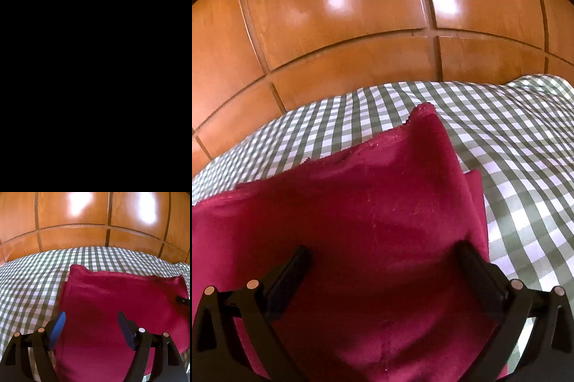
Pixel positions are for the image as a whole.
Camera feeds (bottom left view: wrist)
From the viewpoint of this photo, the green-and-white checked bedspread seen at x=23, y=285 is 9.0 inches away.
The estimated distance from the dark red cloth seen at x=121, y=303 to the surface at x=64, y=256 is 12.6 inches.
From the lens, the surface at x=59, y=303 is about 6.8 inches away.
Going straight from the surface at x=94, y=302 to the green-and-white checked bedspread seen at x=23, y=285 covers 9.6 inches.
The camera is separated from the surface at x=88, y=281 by 8.1 inches.
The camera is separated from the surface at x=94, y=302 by 6.7 inches.
